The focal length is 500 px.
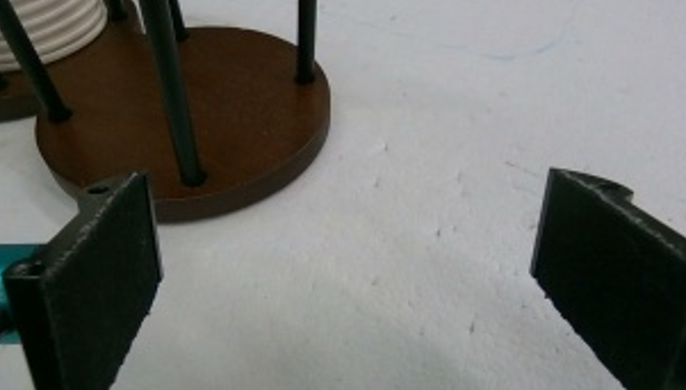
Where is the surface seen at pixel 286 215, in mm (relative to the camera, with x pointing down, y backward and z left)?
(6, -153, 18)

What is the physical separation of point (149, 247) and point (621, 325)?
82 millimetres

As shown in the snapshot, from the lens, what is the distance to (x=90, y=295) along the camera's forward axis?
7.0 cm

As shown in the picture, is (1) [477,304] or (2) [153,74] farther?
(2) [153,74]

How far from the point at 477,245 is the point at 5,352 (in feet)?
0.42

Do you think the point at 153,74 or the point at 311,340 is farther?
the point at 153,74

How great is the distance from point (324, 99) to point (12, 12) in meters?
0.10

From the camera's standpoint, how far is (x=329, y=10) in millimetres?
245

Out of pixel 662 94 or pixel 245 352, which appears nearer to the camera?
pixel 245 352

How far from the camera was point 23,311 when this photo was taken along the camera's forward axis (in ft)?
0.20

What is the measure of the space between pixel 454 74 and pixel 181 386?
0.16 meters

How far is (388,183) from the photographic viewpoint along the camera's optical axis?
163 mm

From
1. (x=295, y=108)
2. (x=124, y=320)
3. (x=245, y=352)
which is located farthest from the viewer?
(x=295, y=108)

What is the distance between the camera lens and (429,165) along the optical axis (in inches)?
6.69

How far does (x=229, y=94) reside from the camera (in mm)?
179

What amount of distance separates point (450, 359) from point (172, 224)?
8.9 cm

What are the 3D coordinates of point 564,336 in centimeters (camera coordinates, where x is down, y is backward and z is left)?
(3.6, -12.6, -5.5)

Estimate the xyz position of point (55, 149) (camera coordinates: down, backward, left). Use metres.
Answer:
(-0.015, -0.159, 0.096)

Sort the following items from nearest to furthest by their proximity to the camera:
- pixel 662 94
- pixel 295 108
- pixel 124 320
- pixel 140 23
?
pixel 124 320 → pixel 295 108 → pixel 662 94 → pixel 140 23

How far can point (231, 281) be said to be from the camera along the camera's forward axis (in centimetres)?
13.5

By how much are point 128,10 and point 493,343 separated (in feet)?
0.69

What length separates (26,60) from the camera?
151 mm

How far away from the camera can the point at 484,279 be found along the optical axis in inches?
5.43
